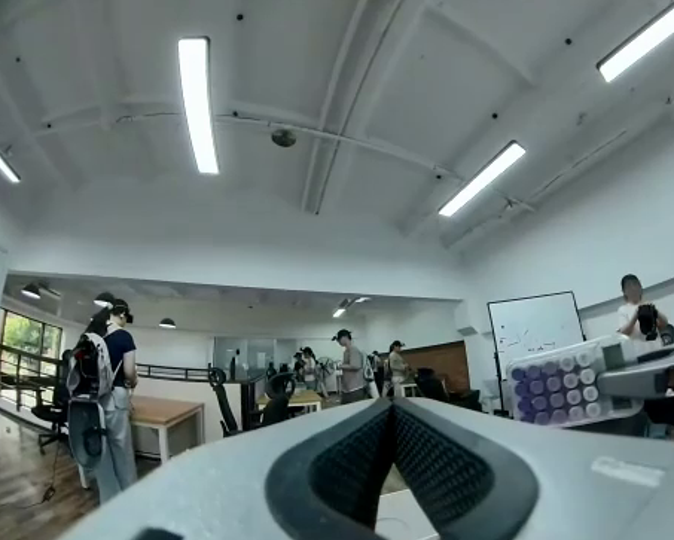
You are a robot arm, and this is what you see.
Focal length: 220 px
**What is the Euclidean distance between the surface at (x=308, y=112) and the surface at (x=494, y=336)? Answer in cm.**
About 303 centimetres.

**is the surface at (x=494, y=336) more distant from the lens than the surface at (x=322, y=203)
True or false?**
False.

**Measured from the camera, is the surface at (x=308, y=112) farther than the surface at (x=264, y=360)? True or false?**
False.

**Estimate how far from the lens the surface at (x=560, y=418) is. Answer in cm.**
About 14 centimetres.

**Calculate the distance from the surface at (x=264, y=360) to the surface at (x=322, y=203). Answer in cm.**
About 375 centimetres.

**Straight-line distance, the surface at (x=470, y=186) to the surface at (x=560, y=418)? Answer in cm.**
About 234 centimetres.

